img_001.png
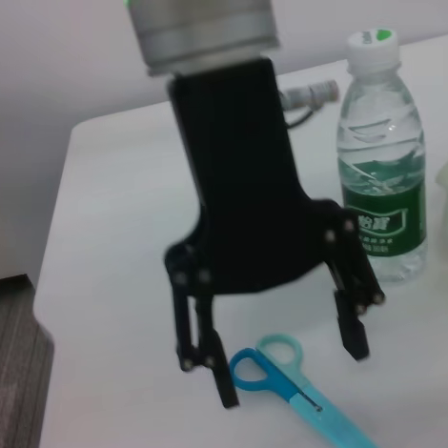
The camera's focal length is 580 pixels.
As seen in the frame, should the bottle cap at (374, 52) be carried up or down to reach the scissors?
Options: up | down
down
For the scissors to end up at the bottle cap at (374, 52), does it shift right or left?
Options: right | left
right
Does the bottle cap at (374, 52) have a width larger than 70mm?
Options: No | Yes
No
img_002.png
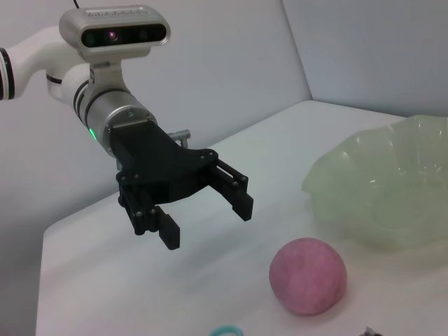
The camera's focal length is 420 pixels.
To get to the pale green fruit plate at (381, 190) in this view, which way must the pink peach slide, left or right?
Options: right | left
right
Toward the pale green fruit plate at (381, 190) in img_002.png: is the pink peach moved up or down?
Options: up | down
up
